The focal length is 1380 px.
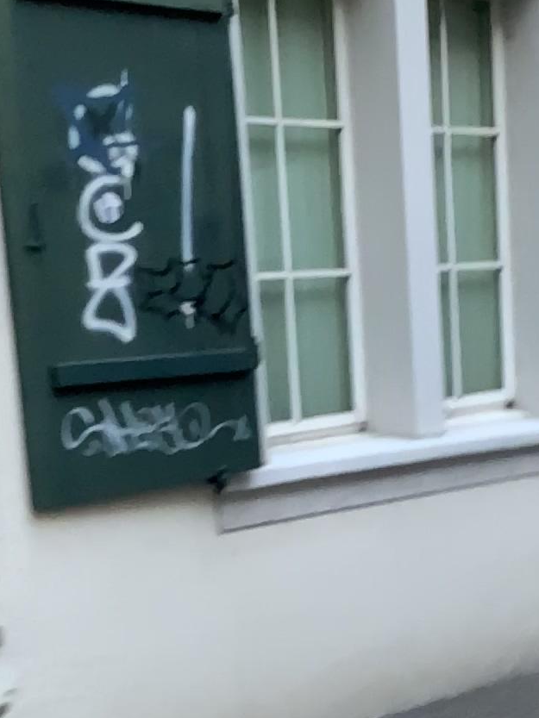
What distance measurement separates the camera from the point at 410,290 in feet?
15.3

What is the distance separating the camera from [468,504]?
15.9 feet

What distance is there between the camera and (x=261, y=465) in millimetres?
4200

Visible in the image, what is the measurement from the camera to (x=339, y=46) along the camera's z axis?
477 centimetres

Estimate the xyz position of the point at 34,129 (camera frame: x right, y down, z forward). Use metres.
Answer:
(-0.60, -0.59, 3.63)

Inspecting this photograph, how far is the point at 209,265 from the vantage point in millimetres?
3963

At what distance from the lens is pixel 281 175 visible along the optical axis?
15.6 ft

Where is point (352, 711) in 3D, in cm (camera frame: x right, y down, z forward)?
(27, 115, 444)

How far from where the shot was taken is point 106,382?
12.3 ft

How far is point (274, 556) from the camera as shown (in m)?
4.24

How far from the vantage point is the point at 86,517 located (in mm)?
3753
